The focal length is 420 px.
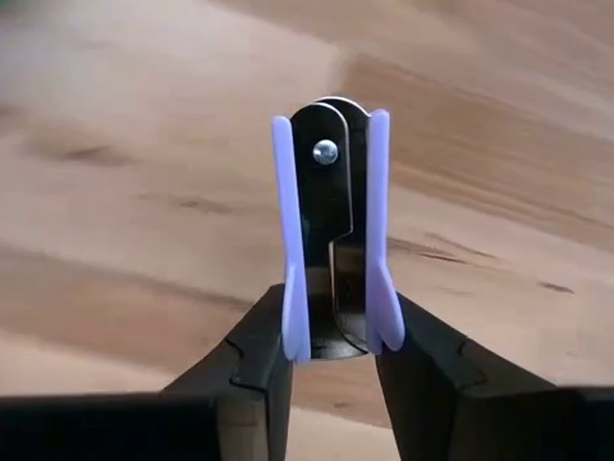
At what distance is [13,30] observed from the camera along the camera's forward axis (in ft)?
0.375

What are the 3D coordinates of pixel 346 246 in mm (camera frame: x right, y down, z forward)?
(9, 4, 96)

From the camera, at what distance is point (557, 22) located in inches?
4.40

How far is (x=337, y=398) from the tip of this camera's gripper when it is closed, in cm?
7.4

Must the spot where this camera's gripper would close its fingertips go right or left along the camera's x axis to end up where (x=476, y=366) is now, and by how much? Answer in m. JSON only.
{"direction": "right", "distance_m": 0.018}

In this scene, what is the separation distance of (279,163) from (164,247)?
0.229ft

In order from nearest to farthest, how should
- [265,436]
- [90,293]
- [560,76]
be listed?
[265,436], [560,76], [90,293]

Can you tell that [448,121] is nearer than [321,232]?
No

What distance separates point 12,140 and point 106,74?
0.128ft

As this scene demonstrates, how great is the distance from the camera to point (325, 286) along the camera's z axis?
0.099 metres

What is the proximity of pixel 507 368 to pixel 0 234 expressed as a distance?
158 mm

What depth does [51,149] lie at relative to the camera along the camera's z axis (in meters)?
0.127

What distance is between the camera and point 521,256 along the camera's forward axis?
0.138 meters

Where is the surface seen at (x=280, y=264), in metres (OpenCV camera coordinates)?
(-0.009, 0.012, 0.141)

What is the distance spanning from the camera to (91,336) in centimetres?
15.6

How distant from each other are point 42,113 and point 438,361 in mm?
129

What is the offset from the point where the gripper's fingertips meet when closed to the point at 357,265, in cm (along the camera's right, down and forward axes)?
(0.3, -1.1, -1.2)

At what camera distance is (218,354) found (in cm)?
6.9

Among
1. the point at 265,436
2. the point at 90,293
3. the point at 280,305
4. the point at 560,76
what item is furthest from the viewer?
the point at 90,293

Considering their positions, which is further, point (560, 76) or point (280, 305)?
point (560, 76)

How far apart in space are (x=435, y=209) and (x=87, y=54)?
0.373 ft

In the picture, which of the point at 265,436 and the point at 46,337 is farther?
the point at 46,337

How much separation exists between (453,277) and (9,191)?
0.496 ft

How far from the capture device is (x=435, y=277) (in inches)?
5.59

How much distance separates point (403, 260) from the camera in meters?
0.140

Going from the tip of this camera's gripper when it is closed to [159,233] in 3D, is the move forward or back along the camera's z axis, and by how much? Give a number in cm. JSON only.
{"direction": "forward", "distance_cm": 2.9}

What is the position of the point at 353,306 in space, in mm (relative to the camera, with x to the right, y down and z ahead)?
(11, 18, 100)
